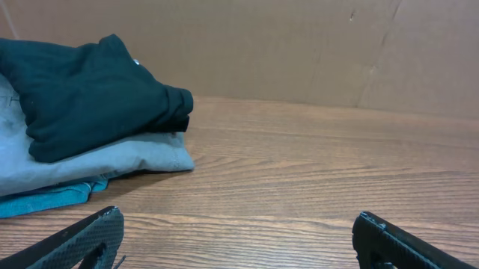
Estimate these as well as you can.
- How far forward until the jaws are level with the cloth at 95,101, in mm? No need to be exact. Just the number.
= 198
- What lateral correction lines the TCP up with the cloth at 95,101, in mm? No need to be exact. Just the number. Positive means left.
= +168
